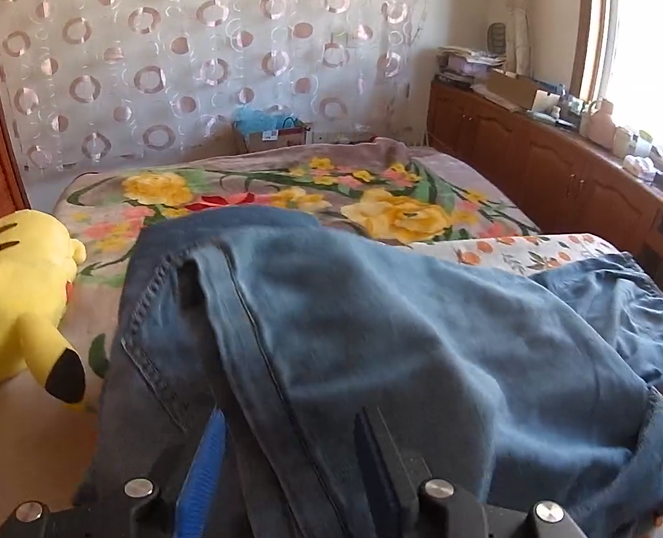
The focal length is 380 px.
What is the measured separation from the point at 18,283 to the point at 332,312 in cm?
50.4

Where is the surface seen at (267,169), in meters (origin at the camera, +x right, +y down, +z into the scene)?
(-0.191, -0.312, 1.146)

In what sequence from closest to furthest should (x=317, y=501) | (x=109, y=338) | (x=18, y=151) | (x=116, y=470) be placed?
(x=317, y=501)
(x=116, y=470)
(x=109, y=338)
(x=18, y=151)

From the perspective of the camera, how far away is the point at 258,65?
1655 millimetres

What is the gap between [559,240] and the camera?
0.45 metres

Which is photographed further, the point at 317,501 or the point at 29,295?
the point at 29,295

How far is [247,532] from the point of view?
0.408 feet

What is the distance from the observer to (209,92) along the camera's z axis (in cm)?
163.1

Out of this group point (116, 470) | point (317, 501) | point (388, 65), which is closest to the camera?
point (317, 501)

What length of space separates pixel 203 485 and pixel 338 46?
2.02m

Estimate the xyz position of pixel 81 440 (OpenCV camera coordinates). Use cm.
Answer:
(-31.3, 20.7, 36.4)

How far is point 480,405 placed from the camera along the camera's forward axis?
0.13m

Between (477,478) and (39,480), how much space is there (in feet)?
1.59

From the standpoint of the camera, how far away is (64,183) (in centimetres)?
154.7

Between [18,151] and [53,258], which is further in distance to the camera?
[18,151]

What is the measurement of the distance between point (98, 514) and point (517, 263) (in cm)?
43.0

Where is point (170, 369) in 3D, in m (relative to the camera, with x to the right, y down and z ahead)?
(-0.086, 0.053, 0.186)

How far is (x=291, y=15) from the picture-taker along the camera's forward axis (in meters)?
1.54

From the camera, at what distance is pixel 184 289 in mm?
230

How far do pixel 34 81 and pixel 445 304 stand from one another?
195.1cm

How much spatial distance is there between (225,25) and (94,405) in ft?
5.62

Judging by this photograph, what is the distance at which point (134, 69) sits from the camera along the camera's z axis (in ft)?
4.63

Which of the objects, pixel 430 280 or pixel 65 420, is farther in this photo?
pixel 65 420
